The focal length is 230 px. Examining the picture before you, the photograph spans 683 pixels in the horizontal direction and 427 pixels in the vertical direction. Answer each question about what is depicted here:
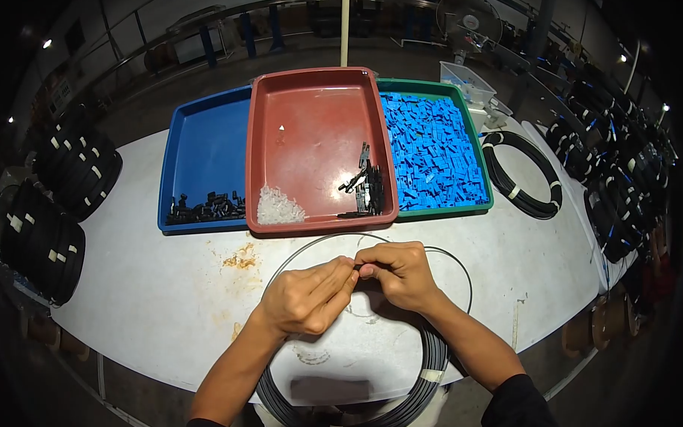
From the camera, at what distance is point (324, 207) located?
1.429 ft

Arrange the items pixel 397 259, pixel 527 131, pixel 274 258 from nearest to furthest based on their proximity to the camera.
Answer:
pixel 397 259 < pixel 274 258 < pixel 527 131

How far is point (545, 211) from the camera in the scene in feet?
1.365

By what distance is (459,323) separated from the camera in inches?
9.70

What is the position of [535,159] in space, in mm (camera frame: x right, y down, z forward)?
(626, -175, 528)

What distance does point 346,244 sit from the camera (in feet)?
1.322

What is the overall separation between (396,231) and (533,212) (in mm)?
379

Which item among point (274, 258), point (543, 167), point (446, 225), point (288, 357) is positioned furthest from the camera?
point (543, 167)

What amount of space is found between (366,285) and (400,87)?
1.433ft

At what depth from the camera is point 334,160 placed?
0.448 m

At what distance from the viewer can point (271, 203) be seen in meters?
0.415

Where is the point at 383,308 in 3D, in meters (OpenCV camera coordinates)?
(0.068, 0.150, 0.341)

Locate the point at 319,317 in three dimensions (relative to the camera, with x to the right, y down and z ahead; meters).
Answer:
(-0.021, 0.102, 0.210)

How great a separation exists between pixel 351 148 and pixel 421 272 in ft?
0.969

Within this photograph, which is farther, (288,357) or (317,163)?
(317,163)

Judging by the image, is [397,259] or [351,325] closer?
[397,259]

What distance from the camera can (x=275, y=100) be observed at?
46.9cm

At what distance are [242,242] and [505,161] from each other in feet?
2.294

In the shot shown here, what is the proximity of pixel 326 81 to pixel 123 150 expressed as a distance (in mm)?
828

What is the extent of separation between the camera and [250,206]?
0.381 meters

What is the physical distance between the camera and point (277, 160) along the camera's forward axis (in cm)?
44.4

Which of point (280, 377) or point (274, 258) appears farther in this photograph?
point (274, 258)

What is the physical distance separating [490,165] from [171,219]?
757 mm
